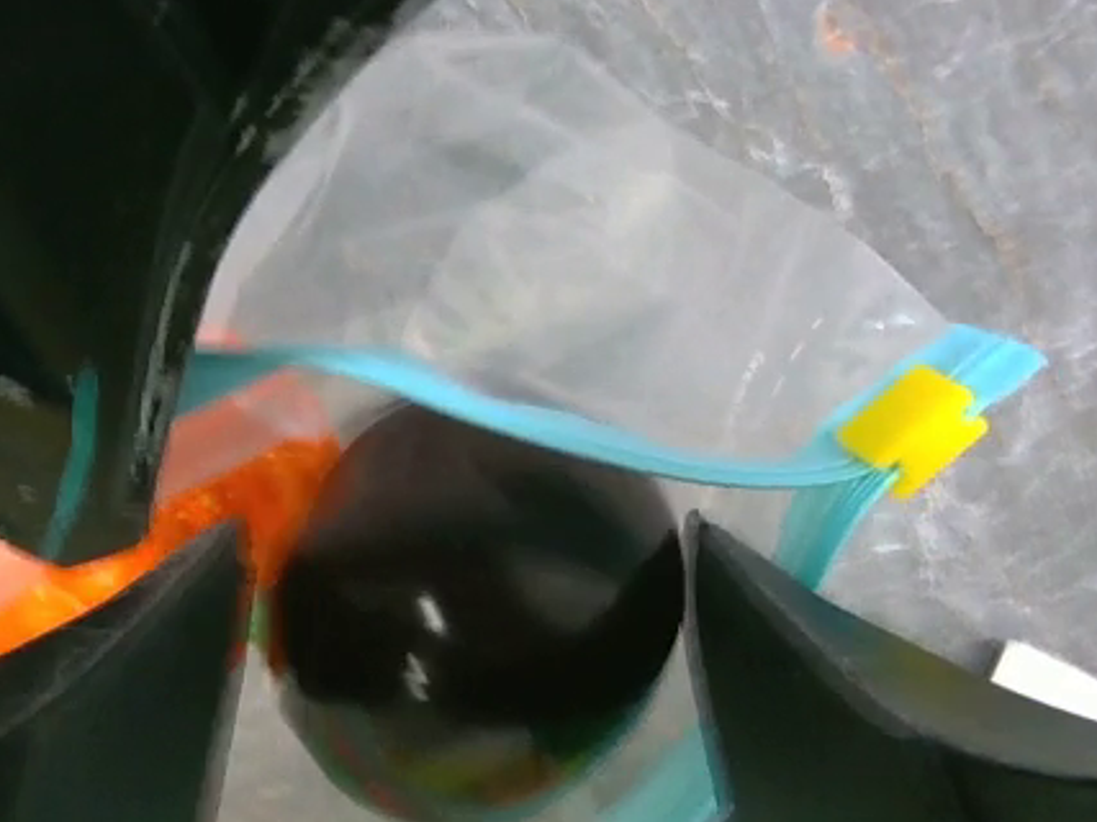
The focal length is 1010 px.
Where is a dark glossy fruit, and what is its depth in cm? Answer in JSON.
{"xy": [479, 586], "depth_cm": 13.5}
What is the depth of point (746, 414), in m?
0.36
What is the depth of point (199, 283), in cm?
8.2
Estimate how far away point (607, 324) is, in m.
0.35
